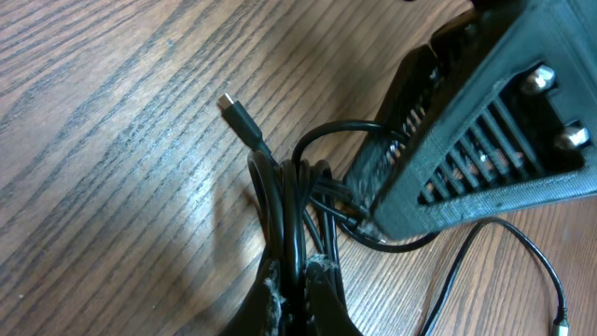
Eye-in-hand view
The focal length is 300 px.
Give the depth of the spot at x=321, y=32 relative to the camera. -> That's 20.7 centimeters.
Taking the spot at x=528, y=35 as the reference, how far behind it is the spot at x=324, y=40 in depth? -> The spot at x=324, y=40 is farther by 12.6 centimeters.
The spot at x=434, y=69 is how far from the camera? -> I'd say 14.2 centimeters.
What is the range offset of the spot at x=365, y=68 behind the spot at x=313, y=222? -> 3.7 centimeters behind.
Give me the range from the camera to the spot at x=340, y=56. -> 21.1 centimeters.
